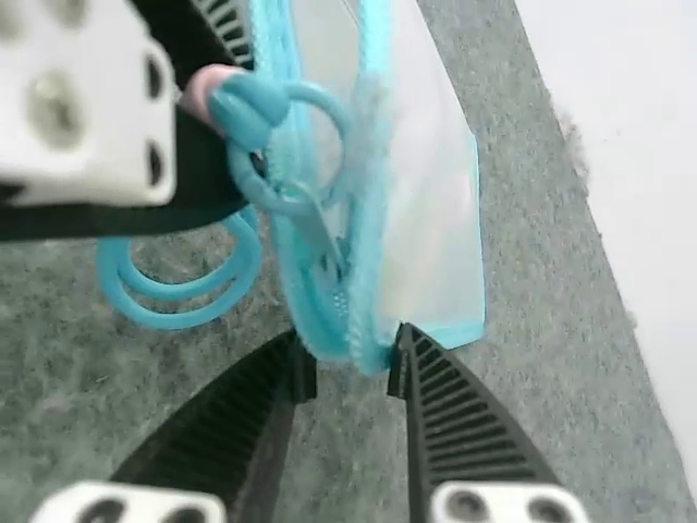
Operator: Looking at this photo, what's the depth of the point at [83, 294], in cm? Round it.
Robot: 17 cm.
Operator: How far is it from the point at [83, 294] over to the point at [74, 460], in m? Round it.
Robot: 0.05 m.
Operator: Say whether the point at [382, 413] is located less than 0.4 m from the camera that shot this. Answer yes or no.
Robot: Yes.
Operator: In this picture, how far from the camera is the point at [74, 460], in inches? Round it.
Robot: 6 in.
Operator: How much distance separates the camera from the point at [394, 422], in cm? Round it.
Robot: 25 cm.
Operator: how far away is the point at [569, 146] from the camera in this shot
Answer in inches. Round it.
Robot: 16 in.
